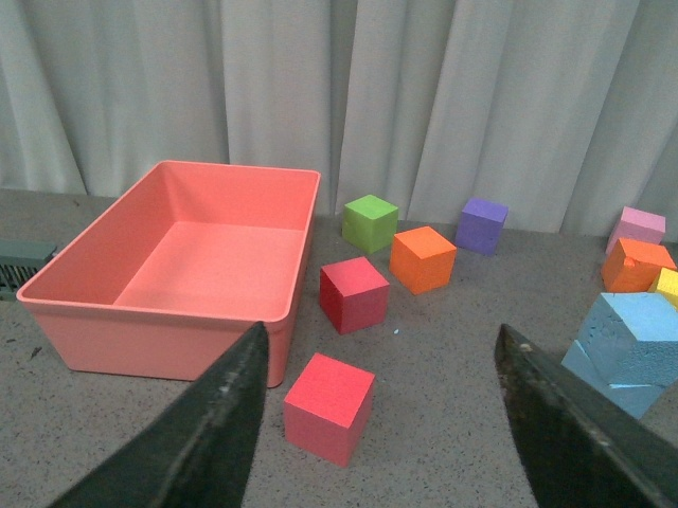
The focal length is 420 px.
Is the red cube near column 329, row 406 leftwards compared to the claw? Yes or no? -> yes
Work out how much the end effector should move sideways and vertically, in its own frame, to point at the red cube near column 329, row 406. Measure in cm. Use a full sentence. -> The in-plane displacement from the gripper axis to the red cube near column 329, row 406 amounts to 1.7 cm to the left and 20.5 cm down.
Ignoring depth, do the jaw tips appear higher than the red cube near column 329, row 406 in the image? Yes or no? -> Yes.
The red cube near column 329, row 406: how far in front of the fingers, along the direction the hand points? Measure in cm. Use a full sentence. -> Only counting the approach direction, the red cube near column 329, row 406 is forward of the fingertip plane by 15.6 cm.
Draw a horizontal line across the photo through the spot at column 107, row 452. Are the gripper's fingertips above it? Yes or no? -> Yes.
